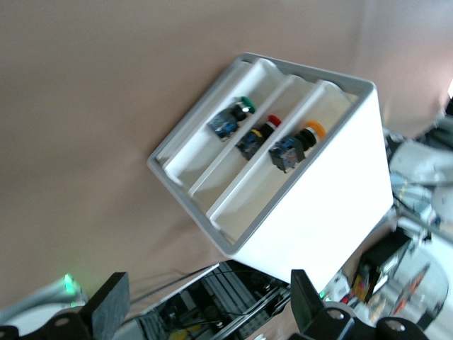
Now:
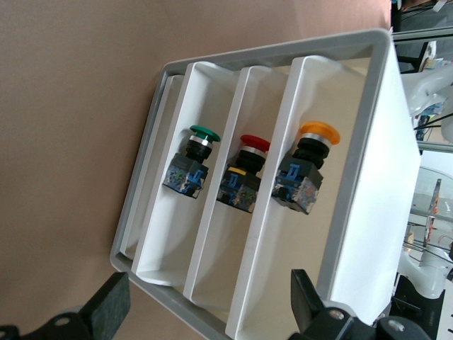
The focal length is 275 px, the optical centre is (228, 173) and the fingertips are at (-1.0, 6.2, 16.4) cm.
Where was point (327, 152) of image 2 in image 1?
[314, 143]
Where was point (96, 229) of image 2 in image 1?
[149, 135]
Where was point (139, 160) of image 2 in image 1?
[197, 104]
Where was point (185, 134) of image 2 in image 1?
[234, 99]
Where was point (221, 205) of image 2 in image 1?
[237, 151]
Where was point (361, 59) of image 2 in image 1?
[355, 96]
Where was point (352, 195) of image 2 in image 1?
[309, 164]
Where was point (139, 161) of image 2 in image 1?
[196, 105]
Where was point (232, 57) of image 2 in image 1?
[286, 65]
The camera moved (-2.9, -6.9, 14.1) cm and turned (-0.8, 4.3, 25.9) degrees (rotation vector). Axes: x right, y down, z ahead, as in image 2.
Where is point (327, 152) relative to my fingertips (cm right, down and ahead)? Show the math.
In image 1: (314, 143)
Lens distortion: small
Corrected for the turn = (314, 143) rotated by (0.8, -4.3, -25.9) degrees = (271, 110)
Parallax in x = 271 − 327 = -56 px
Pixels from centre = 271 − 228 = 43 px
Depth = (focal length × move right − pixels from centre × move ahead) / parallax = (275 × (-2.9) − 43 × 14.1) / (-56) = (-797.5 − 606.3) / (-56) = -1403.8 / (-56) = 25.1 cm
Right of the camera = (x − centre x) × depth / focal length = (327 − 228) × 25.1 / 275 = 9.0 cm
Down from the camera = (y − centre y) × depth / focal length = (152 − 173) × 25.1 / 275 = -1.9 cm
From the fingertips = (right, down, depth) − fingertips = (9.0, -1.9, 25.1) − (-1.0, 6.2, 16.4) = (10.0, -8.1, 8.7) cm
Between the fingers? no
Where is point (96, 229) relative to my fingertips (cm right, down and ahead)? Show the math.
In image 1: (149, 135)
Lens distortion: small
Corrected for the turn = (149, 135) rotated by (0.8, -4.3, -25.9) degrees = (117, 174)
Parallax in y = 174 − 229 = -55 px
Pixels from centre = 174 − 173 = 1 px
Depth = (focal length × move down − pixels from centre × move ahead) / parallax = (275 × (-6.9) − 1 × 14.1) / (-55) = (-1897.5 − 14.1) / (-55) = -1911.6 / (-55) = 34.8 cm
Right of the camera = (x − centre x) × depth / focal length = (96 − 228) × 34.8 / 275 = -16.7 cm
Down from the camera = (y − centre y) × depth / focal length = (229 − 173) × 34.8 / 275 = 7.1 cm
From the fingertips = (right, down, depth) − fingertips = (-16.7, 7.1, 34.8) − (-1.0, 6.2, 16.4) = (-15.7, 0.9, 18.4) cm
Between the fingers? no
